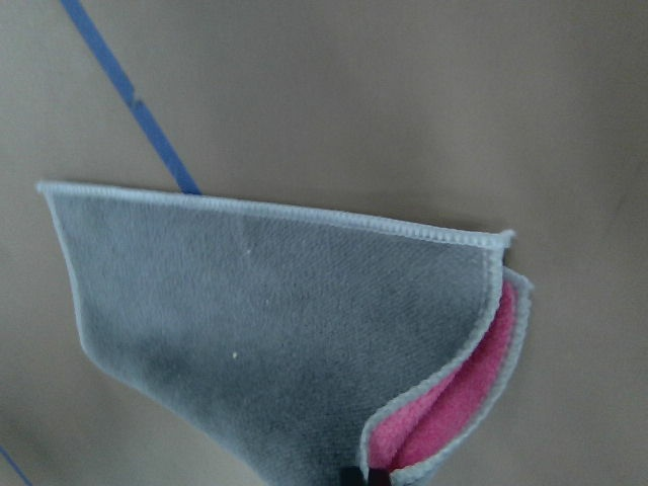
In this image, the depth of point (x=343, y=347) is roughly 8.1 in.
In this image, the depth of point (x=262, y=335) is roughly 9.0 in.
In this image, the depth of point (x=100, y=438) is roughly 13.9 in.
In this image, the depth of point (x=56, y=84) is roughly 9.2 in.
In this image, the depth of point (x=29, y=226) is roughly 11.3 in.
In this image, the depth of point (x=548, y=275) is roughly 6.8 in.
